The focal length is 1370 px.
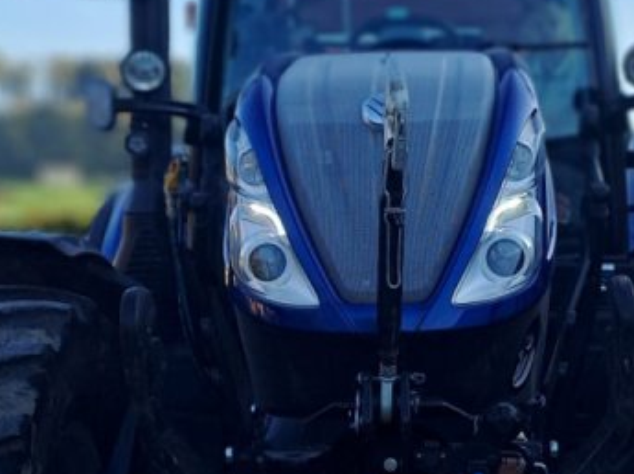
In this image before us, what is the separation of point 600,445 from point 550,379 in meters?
0.63

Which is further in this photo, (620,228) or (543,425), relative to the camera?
(620,228)

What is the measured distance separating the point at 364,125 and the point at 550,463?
2.64 feet

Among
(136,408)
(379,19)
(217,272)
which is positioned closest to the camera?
(136,408)

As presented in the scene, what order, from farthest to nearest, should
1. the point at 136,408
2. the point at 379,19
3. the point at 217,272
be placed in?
the point at 379,19 → the point at 217,272 → the point at 136,408

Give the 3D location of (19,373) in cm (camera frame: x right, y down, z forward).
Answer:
(-60, 27, 278)

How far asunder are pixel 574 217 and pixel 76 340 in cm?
144

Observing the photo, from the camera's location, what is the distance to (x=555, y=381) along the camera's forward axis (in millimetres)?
3215

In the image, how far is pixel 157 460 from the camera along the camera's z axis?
262 centimetres

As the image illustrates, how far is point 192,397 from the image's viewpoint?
3460 mm

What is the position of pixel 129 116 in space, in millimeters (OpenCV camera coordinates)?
(-532, -342, 3918)

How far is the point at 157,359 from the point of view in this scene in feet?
8.87

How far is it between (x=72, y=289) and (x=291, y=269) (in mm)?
727

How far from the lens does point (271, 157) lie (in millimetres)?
2888

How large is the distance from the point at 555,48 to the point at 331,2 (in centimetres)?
68

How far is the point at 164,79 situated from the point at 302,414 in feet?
4.03

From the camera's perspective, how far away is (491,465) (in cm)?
261

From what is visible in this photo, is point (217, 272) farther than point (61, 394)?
Yes

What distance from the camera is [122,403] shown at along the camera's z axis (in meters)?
3.27

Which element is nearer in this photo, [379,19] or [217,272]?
[217,272]

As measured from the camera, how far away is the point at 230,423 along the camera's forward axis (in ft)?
10.8

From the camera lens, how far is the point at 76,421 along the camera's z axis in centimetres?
305

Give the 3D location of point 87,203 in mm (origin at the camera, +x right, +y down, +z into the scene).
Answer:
(-7472, -1110, 44970)
